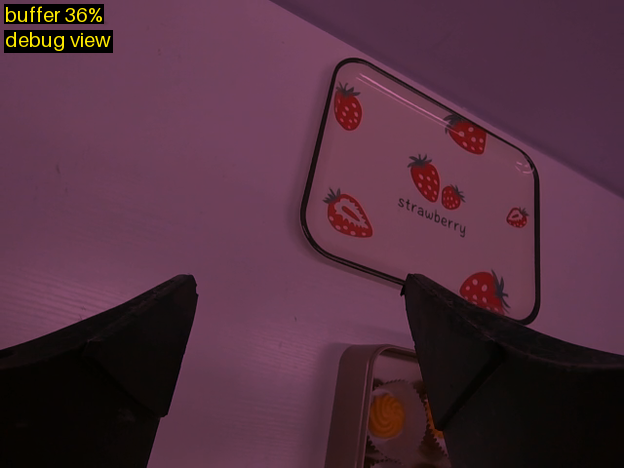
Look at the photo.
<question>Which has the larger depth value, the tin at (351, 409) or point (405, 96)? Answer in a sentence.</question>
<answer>In this photo, of the tin at (351, 409) and point (405, 96), the more distant one is point (405, 96).</answer>
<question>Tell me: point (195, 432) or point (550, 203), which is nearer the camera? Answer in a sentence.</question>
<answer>Of point (195, 432) and point (550, 203), the one in front from the camera's view is point (195, 432).</answer>
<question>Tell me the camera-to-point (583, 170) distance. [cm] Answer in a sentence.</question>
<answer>The distance from the camera to point (583, 170) is 64.6 cm.</answer>
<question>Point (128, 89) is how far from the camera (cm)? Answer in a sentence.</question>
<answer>Point (128, 89) is at a depth of 35.6 cm.</answer>
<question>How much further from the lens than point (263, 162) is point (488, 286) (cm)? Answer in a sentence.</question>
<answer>Seen from the camera, point (488, 286) lies further off than point (263, 162) by about 8.8 cm.</answer>
